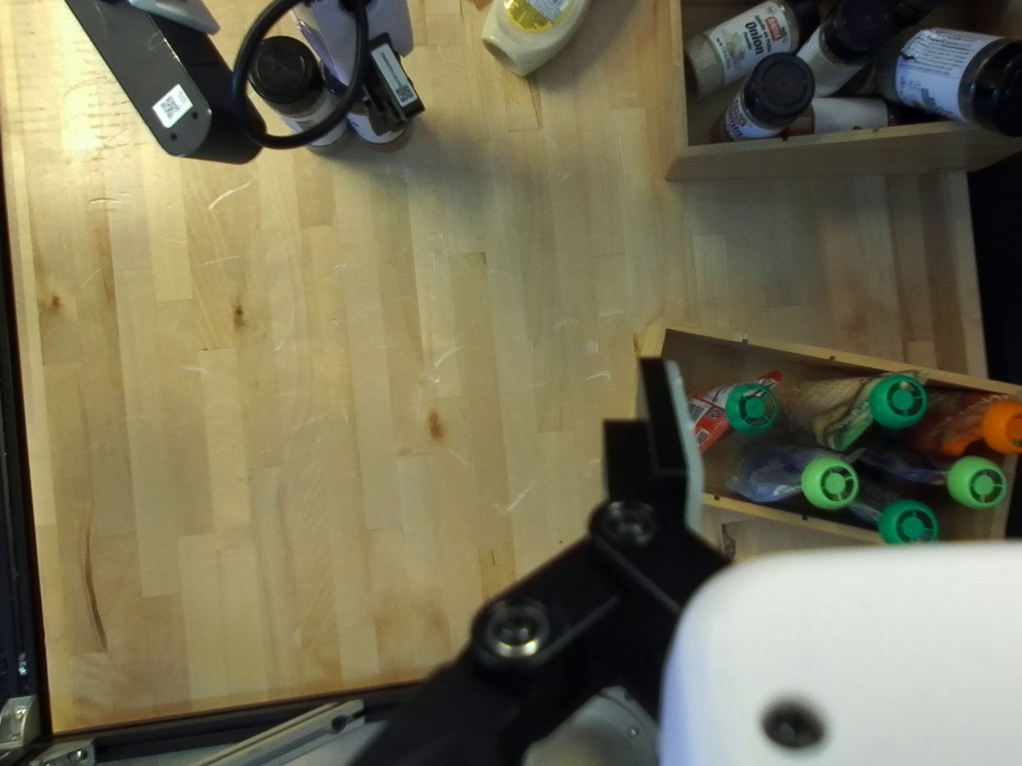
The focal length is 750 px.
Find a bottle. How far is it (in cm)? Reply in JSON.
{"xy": [988, 81], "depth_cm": 45.3}
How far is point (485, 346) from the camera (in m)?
0.594
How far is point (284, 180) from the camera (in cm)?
58.4
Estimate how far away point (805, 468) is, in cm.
51.2
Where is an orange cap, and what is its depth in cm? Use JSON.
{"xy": [1012, 424], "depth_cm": 45.0}
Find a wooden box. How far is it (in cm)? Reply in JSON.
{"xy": [927, 147], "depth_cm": 55.6}
